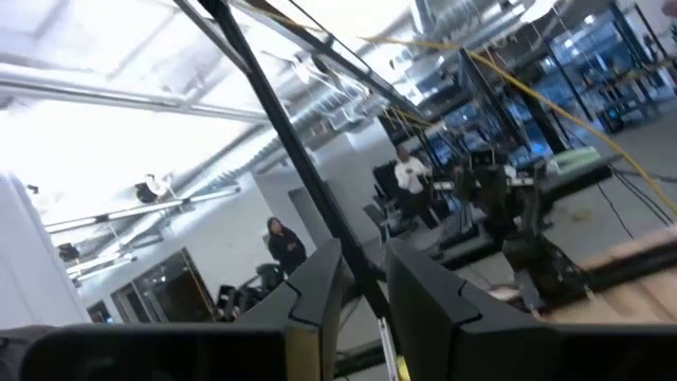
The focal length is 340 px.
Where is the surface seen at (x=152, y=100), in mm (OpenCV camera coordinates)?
(-1674, -849, 3112)

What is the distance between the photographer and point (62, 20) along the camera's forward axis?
7.185 ft

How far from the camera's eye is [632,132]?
4.946 meters

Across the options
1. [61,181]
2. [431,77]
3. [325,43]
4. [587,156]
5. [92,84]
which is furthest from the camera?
[431,77]

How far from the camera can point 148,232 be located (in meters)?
5.147

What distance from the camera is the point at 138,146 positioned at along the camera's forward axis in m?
3.821

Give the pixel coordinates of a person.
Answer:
(407,177)

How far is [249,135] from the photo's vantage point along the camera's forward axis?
507.7cm

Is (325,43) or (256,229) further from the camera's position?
(256,229)

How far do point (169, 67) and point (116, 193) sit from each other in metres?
2.234

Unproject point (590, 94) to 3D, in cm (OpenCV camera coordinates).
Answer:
(384.0, -148.2, 512.0)

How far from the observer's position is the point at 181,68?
10.354ft

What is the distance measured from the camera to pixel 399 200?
190.41 inches

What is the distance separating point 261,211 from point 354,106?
2.178 meters

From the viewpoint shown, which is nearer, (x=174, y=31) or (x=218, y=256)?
(x=174, y=31)

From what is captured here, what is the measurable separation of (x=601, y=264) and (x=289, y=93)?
4.298m

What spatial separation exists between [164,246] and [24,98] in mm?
3087

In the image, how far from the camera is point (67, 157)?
330.1 cm
